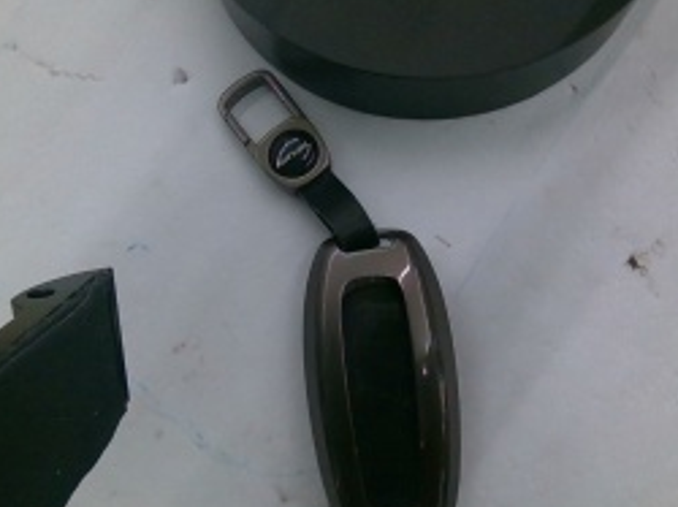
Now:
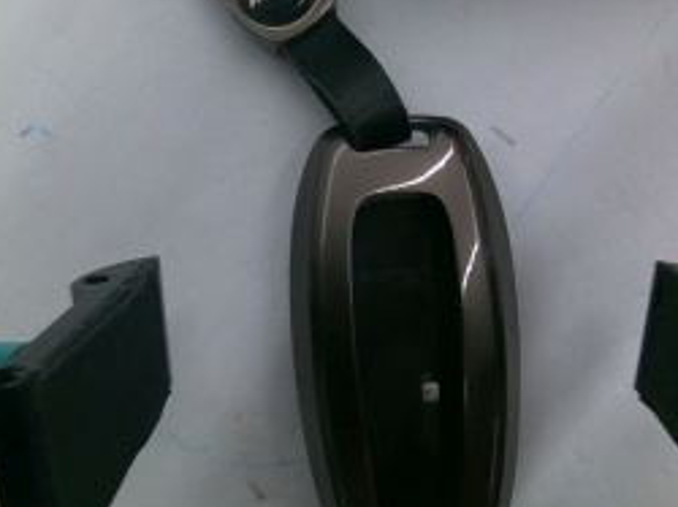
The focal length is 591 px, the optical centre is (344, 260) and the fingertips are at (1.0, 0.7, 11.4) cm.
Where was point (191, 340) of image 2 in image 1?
[234, 386]
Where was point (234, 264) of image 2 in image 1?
[266, 332]
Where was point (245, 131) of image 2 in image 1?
[273, 243]
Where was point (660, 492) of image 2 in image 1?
[574, 489]
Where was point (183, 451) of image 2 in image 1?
[229, 466]
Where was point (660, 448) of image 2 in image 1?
[572, 456]
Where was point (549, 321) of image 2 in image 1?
[482, 364]
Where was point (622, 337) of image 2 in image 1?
[535, 374]
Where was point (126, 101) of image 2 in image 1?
[196, 226]
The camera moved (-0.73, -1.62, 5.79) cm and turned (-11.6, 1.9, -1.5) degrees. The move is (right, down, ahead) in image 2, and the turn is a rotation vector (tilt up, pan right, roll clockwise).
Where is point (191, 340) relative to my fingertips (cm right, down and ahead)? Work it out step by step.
Same point in image 1: (234, 386)
Lens distortion: small
With the camera's turn undone = (234, 386) rotated by (11.6, -1.9, 1.5) degrees = (214, 262)
Parallax in y = 262 − 340 = -78 px
Pixels from centre = 262 − 260 = 2 px
Depth = (focal length × move down − pixels from centre × move ahead) / parallax = (591 × (-1.62) − 2 × 5.79) / (-78) = (-957.42 − 11.58) / (-78) = -969 / (-78) = 12.4 cm
Right of the camera = (x − centre x) × depth / focal length = (191 − 344) × 12.4 / 591 = -3.2 cm
Down from the camera = (y − centre y) × depth / focal length = (340 − 260) × 12.4 / 591 = 1.7 cm
Offset = (right, down, depth) − fingertips = (-3.2, 1.7, 12.4) − (1.0, 0.7, 11.4) = (-4.2, 1.0, 1.0) cm
Between the fingers? maybe
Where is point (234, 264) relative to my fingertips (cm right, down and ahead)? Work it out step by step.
Same point in image 1: (266, 332)
Lens distortion: small
With the camera's turn undone = (266, 332) rotated by (11.6, -1.9, 1.5) degrees = (246, 210)
Parallax in y = 210 − 264 = -54 px
Pixels from centre = 210 − 260 = -50 px
Depth = (focal length × move down − pixels from centre × move ahead) / parallax = (591 × (-1.62) − (-50) × 5.79) / (-54) = (-957.42 − (-289.5)) / (-54) = -667.92 / (-54) = 12.4 cm
Right of the camera = (x − centre x) × depth / focal length = (234 − 344) × 12.4 / 591 = -2.3 cm
Down from the camera = (y − centre y) × depth / focal length = (264 − 260) × 12.4 / 591 = 0.1 cm
Offset = (right, down, depth) − fingertips = (-2.3, 0.1, 12.4) − (1.0, 0.7, 11.4) = (-3.3, -0.6, 1.0) cm
Between the fingers? maybe
